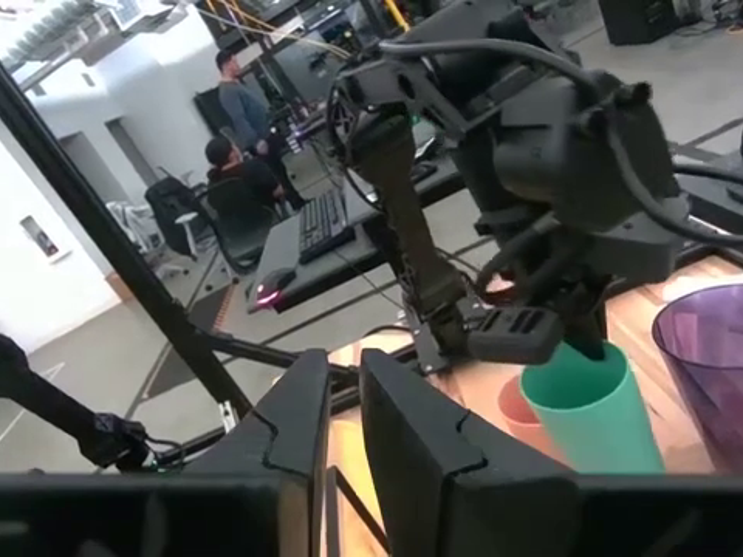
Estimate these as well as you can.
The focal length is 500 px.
[request] A crop window starts centred on the image; to bring it closer to the teal cup, should it slide left or right?
[reply] right
[request] Turn this photo 90° to the right: does the purple tumbler end up above or below the teal cup?
[reply] below
[request] If a tool sits on the left side of the purple tumbler in the camera's view and pushes it sideways, will the purple tumbler move away from the gripper?
[reply] yes
